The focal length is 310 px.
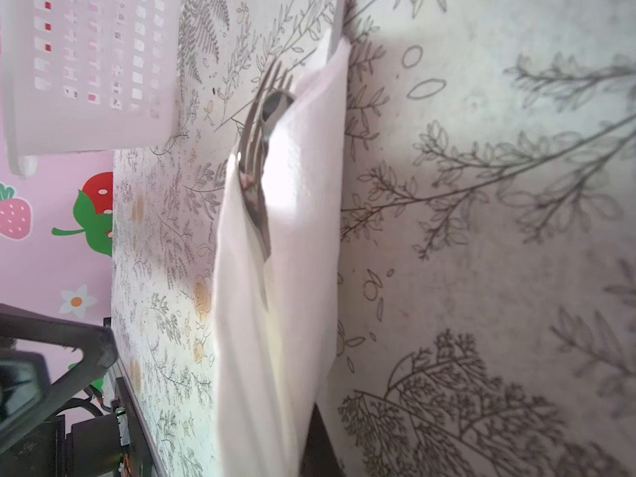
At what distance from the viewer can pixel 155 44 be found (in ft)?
0.76

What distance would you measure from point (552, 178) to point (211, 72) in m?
0.20

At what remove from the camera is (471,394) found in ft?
0.26

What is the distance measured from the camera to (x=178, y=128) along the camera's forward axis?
0.846 ft

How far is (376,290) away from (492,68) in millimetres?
63

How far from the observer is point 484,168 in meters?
0.08

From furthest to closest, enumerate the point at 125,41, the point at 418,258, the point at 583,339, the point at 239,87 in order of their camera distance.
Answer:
the point at 125,41 → the point at 239,87 → the point at 418,258 → the point at 583,339

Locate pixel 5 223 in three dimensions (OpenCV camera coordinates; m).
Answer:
(-0.544, -0.025, 0.507)

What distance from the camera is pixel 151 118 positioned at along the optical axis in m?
0.24

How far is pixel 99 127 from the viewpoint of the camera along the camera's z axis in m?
0.21

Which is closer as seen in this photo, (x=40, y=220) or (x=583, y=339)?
(x=583, y=339)

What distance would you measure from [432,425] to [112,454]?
43.4cm

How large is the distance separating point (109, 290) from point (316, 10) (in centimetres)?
68.2

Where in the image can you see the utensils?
[256, 183]

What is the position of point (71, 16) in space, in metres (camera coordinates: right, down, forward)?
(-0.153, -0.128, 0.184)

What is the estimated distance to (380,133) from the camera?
10.1cm

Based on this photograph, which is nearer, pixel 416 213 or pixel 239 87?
pixel 416 213

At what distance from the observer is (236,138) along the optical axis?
0.583 feet
